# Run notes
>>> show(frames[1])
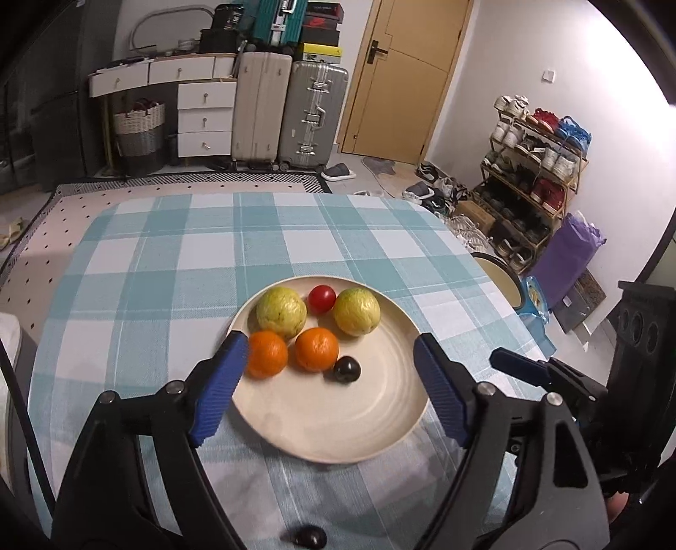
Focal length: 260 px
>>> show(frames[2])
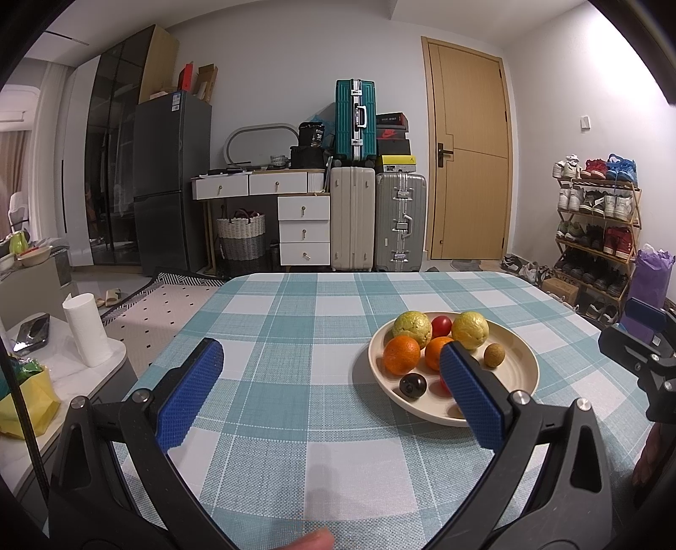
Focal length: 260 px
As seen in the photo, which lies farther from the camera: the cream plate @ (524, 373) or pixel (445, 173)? Pixel (445, 173).
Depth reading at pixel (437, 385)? 249 mm.
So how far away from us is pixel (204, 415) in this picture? 202 mm.
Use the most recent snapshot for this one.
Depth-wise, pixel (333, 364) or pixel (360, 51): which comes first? Pixel (333, 364).
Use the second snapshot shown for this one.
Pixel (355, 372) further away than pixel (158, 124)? No.
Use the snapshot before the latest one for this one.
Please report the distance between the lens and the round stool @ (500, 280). 828 mm.
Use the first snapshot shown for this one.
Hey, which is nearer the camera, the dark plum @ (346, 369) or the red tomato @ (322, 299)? The dark plum.
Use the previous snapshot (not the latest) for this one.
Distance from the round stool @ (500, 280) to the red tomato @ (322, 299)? 837 mm.
